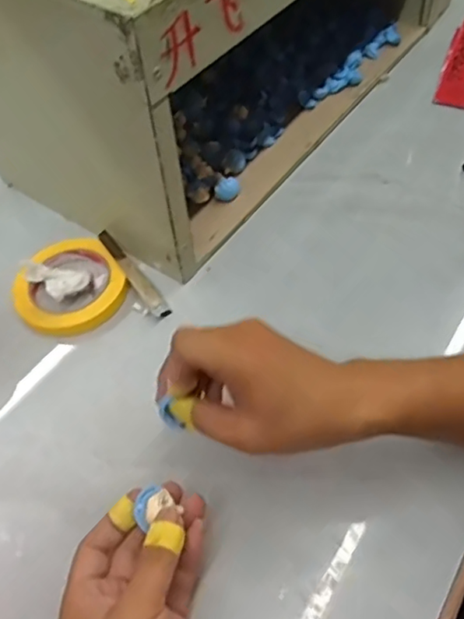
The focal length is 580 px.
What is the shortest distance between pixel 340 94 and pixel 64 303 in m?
0.430

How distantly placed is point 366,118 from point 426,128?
74 millimetres

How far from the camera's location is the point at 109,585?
0.399 m

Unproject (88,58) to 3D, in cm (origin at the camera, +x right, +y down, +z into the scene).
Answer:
(-10.7, -18.6, 41.6)

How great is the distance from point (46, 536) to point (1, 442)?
0.092 metres

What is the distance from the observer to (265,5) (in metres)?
0.465

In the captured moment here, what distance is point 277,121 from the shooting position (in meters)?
0.686

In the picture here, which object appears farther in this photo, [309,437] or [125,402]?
[125,402]

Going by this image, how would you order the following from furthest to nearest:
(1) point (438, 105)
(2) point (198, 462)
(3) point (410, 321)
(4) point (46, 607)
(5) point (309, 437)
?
(1) point (438, 105), (3) point (410, 321), (2) point (198, 462), (4) point (46, 607), (5) point (309, 437)

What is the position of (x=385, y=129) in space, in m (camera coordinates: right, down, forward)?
(0.188, -0.220, 0.686)

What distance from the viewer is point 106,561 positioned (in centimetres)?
40.8

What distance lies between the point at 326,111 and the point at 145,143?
324 millimetres

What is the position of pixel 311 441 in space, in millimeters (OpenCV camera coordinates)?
(50, 81, 379)

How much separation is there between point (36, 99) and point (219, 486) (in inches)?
14.45

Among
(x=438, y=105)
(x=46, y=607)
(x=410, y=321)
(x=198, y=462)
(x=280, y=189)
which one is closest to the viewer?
(x=46, y=607)

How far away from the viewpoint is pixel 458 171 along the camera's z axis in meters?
0.645

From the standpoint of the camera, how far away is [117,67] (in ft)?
1.322

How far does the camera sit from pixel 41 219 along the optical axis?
0.645m

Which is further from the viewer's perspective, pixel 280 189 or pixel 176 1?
pixel 280 189

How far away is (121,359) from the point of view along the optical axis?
0.536 meters

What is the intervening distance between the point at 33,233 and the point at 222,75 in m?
0.322

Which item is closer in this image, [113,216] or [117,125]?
[117,125]

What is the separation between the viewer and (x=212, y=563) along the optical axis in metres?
0.440
